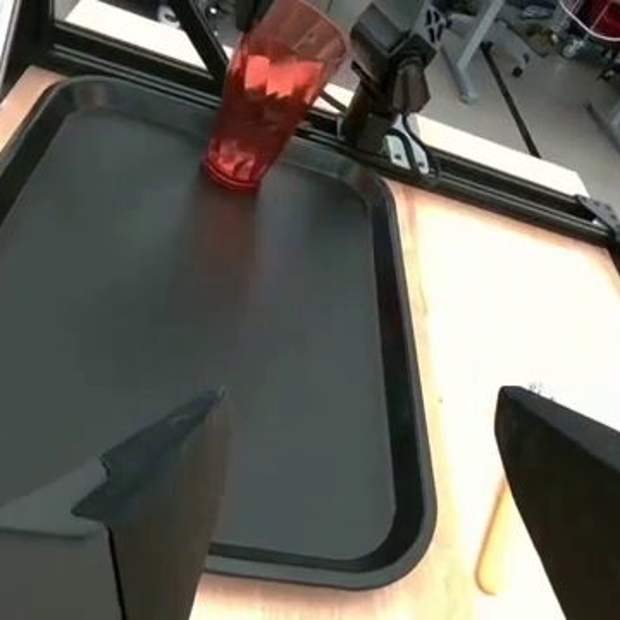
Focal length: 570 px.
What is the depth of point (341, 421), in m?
0.41
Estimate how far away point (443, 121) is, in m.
2.75
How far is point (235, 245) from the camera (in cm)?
49.2
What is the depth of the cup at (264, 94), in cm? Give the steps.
Actual size ≈ 7.2 cm
Edges: (228, 70), (301, 119)
Apparent size = √((301 − 228)² + (119 − 70)²) = 88 px
Depth = focal length × actual size / apparent size = 570 × 7.2 / 88 = 46.6 cm
